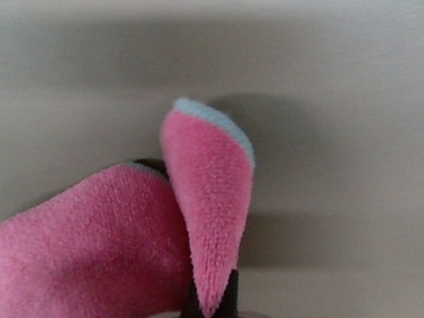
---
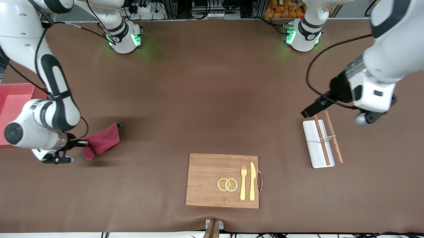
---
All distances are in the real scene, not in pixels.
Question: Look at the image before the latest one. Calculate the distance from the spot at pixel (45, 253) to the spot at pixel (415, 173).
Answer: approx. 15.5 cm

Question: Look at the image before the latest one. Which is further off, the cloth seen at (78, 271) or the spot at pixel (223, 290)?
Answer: the cloth seen at (78, 271)

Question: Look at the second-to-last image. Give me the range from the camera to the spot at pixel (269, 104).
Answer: approx. 18.5 cm

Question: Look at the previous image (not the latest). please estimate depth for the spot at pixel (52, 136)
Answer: approx. 20.0 cm

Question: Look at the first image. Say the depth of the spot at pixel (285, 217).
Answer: approx. 19.9 cm

